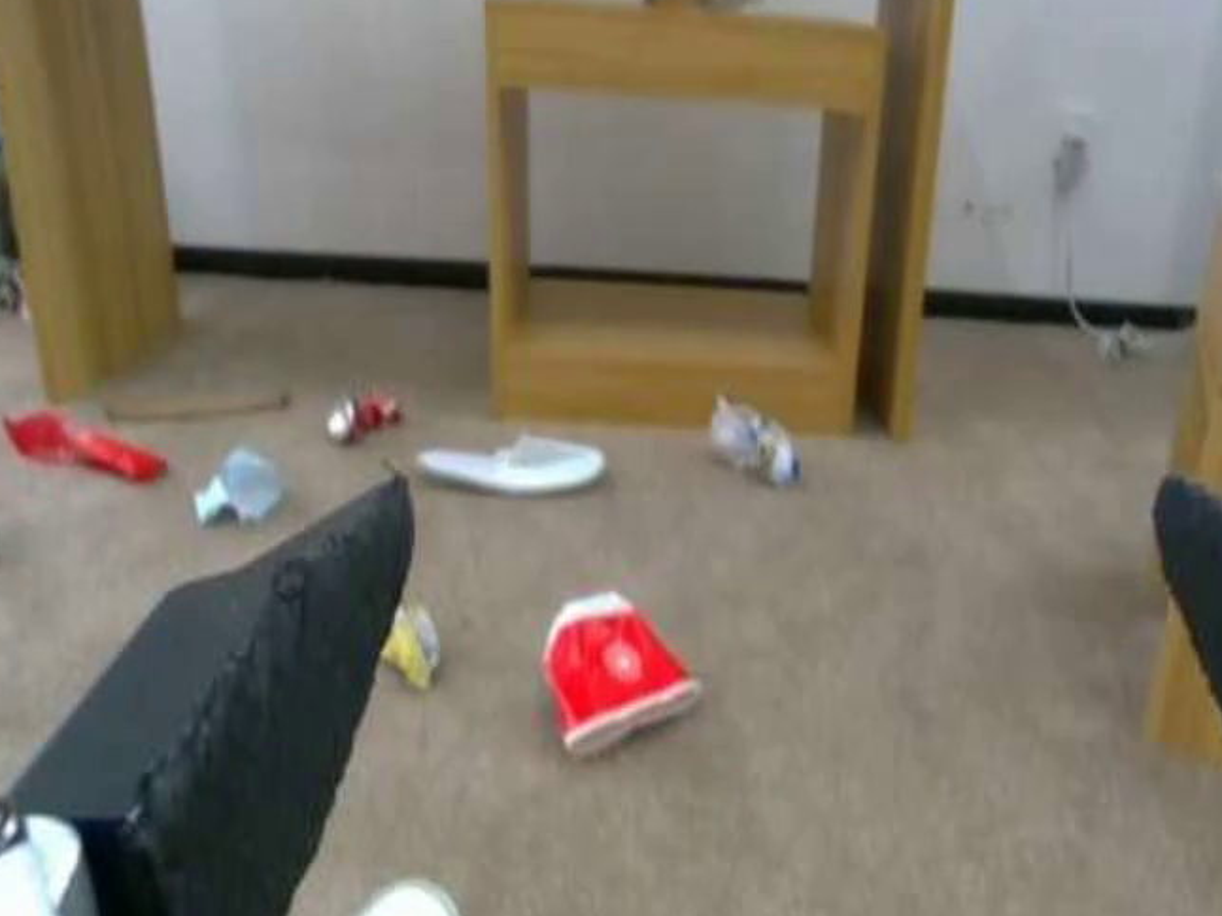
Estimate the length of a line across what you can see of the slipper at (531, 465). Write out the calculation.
True size ≈ 25.7 cm
Edges: (418, 465), (605, 465)
Size in pixels = 605 - 418 = 187 px
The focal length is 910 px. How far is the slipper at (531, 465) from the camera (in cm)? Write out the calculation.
Depth = focal length * true size / size in pixels = 910 * 25.7 / 187 = 125.1 cm
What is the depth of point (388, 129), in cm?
192.1
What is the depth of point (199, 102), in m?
1.884
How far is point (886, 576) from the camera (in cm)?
116.5
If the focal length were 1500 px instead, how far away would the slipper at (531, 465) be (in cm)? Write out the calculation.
Depth = focal length * true size / size in pixels = 1500 * 25.7 / 187 = 206.1 cm
